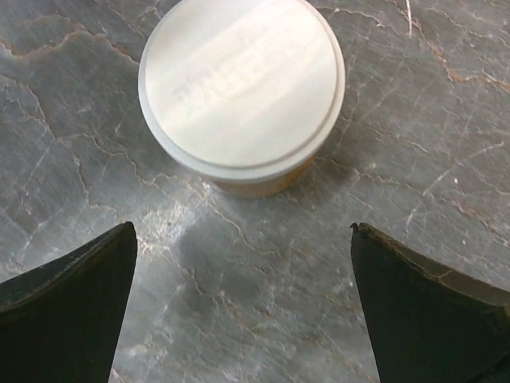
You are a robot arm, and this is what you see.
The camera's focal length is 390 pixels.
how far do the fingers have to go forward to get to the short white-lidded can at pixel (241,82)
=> 2.1 centimetres
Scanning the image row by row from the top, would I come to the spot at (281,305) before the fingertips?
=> no
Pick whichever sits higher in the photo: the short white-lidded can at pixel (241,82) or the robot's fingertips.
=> the short white-lidded can at pixel (241,82)
